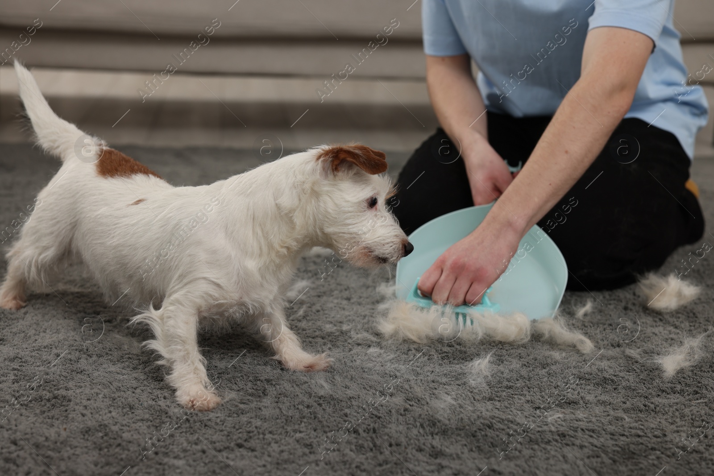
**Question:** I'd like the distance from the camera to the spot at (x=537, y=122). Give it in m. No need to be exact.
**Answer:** 1.4m.

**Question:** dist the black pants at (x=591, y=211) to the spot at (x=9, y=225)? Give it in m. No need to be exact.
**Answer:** 0.9m.

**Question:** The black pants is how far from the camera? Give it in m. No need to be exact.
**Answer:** 1.3m.

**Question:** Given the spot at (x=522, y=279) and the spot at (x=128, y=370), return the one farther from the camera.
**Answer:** The spot at (x=522, y=279).

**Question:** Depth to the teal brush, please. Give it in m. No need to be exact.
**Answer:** 1.1m.

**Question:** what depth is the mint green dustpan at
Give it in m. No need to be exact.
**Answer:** 1.3m.

